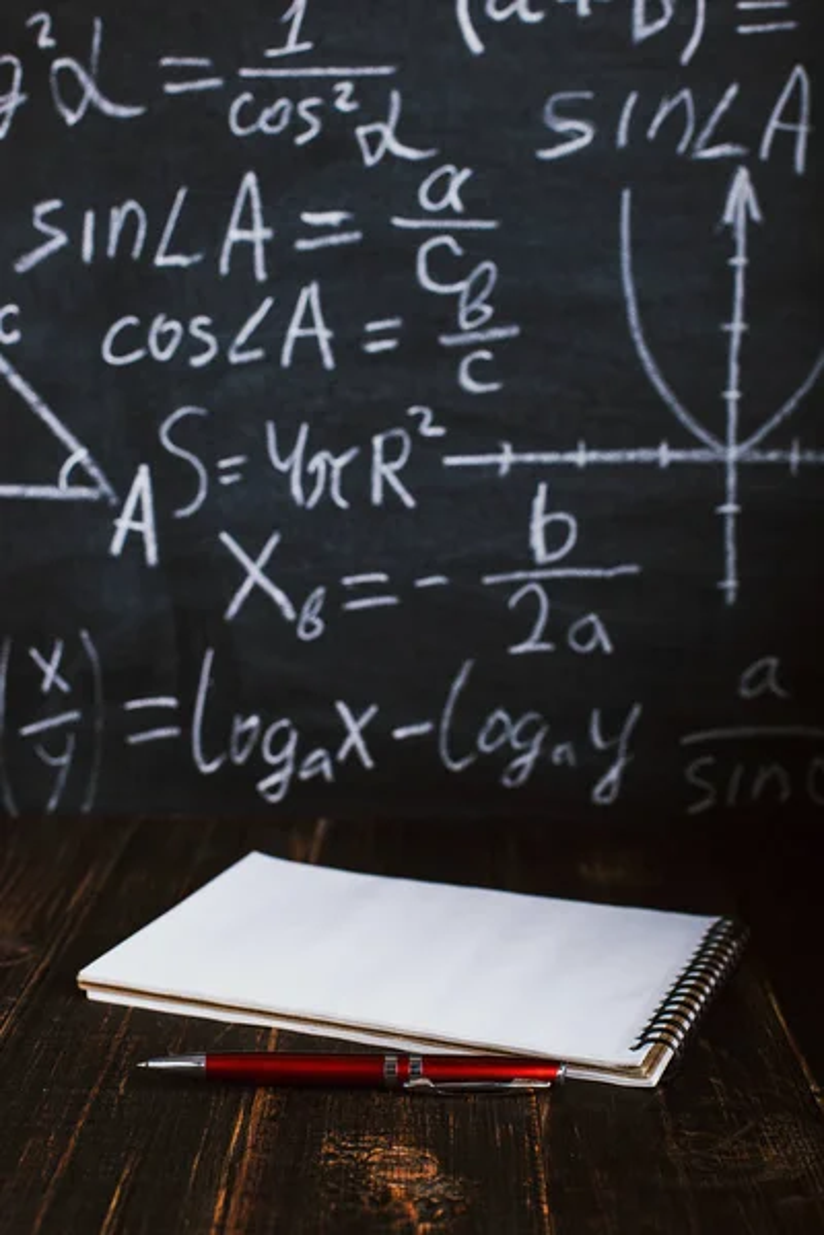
Let me know the depth of the pen clip at (476, 1085). -> Roughly 74.6 centimeters from the viewpoint.
Let me know the depth of the notebook spiral binding at (695, 986). -> Roughly 79.7 centimeters from the viewpoint.
Let me know the depth of the spiral notebook at (431, 964). -> Roughly 82.1 centimeters from the viewpoint.
Let me know the depth of the red pen at (369, 1069). -> Roughly 74.9 centimeters from the viewpoint.
Let me know the depth of the surface at (174, 233). -> Roughly 99.8 centimeters from the viewpoint.
Let me know the depth of the surface at (544, 639). -> Roughly 102.4 centimeters from the viewpoint.
